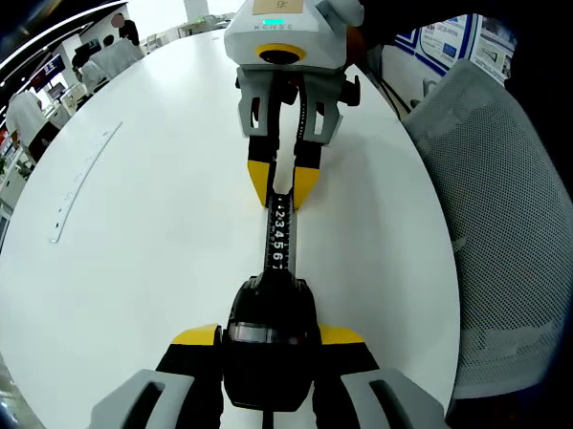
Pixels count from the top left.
The 3D distance between the black tape measure case at (270, 342) and the point at (247, 253) comes to 112 mm.
Measured from the camera, the black tape measure case at (270, 342) is 71 mm away.
A string stretched from the point at (414, 298) to the point at (121, 343) would measure 298 mm.
The point at (121, 343) lies at roughly 122 mm from the camera.
Between the point at (414, 298) and the point at (403, 101), the one closer to the camera is the point at (414, 298).
Going straight from the point at (243, 105) to the point at (211, 204) covers 105 mm.
The z-distance from the camera to the point at (247, 253) is 178 mm.
The point at (437, 302) has a depth from the camera of 152 mm.
